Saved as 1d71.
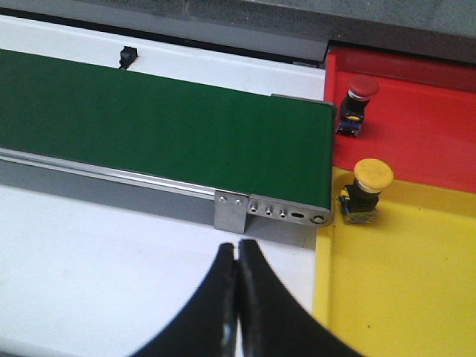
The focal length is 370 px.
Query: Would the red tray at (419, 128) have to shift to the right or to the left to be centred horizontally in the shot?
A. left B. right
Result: A
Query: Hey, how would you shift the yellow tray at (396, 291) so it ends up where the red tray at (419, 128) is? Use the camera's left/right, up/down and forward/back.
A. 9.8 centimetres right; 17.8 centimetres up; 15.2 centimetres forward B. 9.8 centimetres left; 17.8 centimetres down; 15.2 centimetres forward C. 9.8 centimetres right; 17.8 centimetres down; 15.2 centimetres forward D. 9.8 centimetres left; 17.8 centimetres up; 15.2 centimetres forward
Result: A
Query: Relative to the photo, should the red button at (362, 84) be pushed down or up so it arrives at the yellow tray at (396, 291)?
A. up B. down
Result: B
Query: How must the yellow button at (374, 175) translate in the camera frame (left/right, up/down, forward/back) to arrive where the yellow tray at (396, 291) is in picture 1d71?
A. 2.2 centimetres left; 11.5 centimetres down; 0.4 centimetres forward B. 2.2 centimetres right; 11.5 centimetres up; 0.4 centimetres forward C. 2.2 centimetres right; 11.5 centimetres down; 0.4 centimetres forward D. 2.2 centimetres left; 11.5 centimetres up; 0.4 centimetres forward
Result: C
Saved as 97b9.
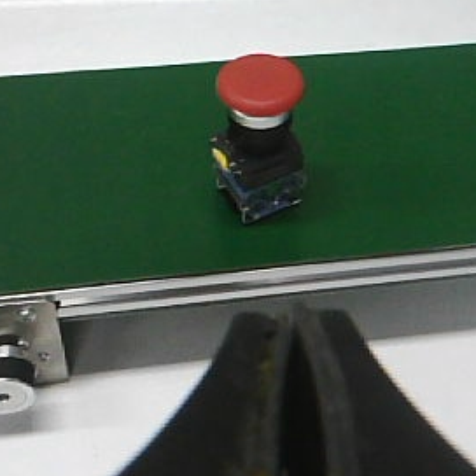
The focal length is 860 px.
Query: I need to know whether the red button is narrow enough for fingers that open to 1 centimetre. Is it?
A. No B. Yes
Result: A
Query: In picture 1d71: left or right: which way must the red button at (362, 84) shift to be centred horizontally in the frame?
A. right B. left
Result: B
